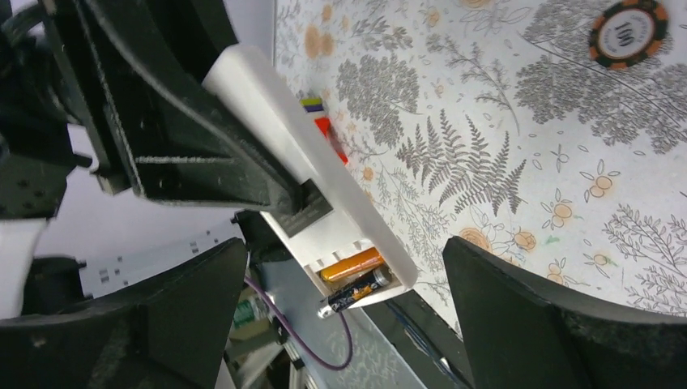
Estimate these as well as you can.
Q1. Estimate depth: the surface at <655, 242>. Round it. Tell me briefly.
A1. The surface at <655, 242> is at a depth of 23cm.

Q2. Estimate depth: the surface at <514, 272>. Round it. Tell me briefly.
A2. The surface at <514, 272> is at a depth of 10cm.

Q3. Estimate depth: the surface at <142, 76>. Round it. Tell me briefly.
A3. The surface at <142, 76> is at a depth of 14cm.

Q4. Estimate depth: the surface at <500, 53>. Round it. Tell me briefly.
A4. The surface at <500, 53> is at a depth of 28cm.

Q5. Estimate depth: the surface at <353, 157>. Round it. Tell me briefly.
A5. The surface at <353, 157> is at a depth of 49cm.

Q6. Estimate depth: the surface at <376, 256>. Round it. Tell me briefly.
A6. The surface at <376, 256> is at a depth of 16cm.

